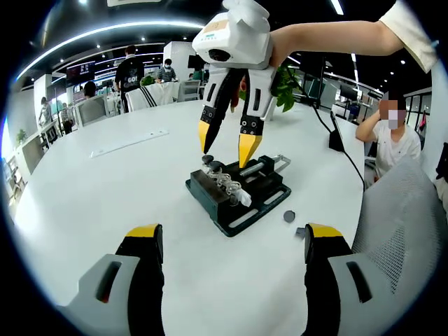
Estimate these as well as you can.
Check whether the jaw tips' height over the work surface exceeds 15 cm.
No.
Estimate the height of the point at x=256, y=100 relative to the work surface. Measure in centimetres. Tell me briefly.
The point at x=256, y=100 is 15.9 cm above the work surface.
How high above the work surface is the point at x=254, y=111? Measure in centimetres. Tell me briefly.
Relative to the work surface, the height of the point at x=254, y=111 is 14.6 cm.
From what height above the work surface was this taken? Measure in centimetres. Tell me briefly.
The camera is 18.0 cm above the work surface.
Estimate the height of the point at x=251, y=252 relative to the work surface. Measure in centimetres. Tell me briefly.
Measured up from the work surface, the point at x=251, y=252 is at 0.0 cm.
